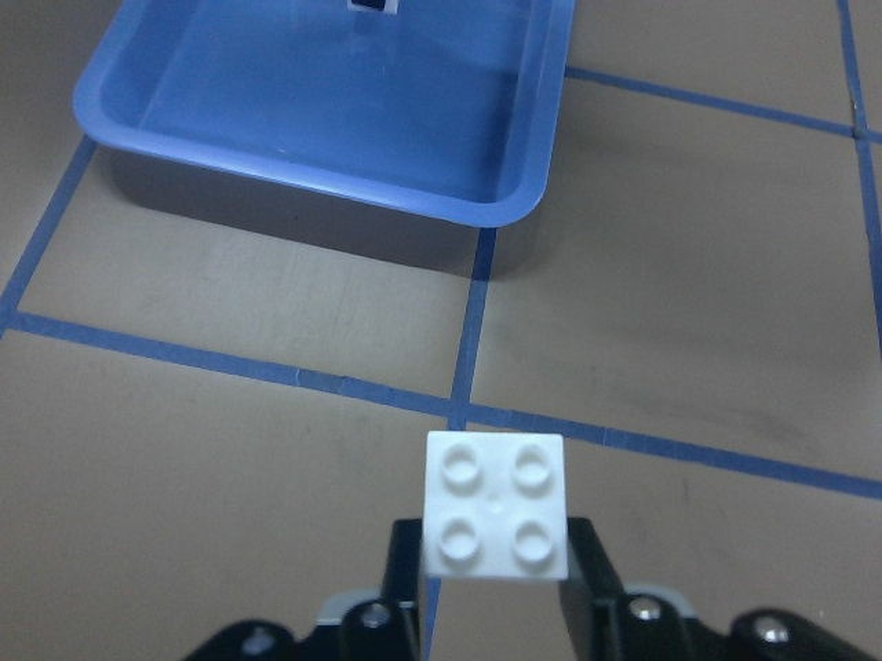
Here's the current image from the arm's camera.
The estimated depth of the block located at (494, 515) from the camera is 14.0 cm.
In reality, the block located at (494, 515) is 3.1 cm wide.
